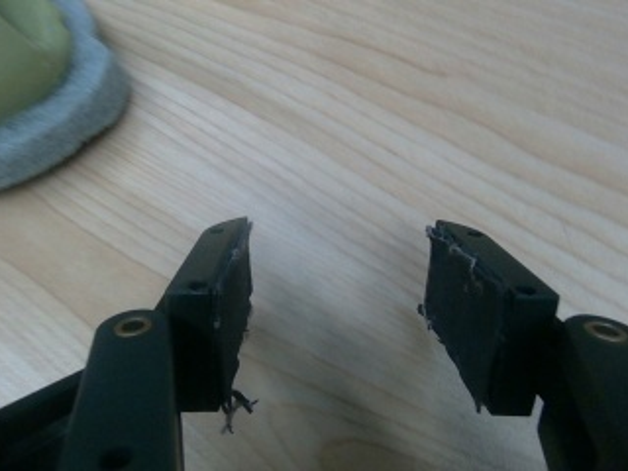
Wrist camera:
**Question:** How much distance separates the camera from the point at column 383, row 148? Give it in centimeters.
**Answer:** 14.6 cm

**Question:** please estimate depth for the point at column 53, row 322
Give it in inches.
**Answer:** 4.5 in

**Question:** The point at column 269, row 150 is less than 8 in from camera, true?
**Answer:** yes

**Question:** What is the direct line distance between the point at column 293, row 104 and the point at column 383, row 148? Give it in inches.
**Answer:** 1.4 in

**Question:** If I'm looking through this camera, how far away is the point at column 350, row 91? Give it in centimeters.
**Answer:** 15.8 cm

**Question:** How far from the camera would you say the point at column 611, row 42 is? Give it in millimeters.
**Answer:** 175 mm

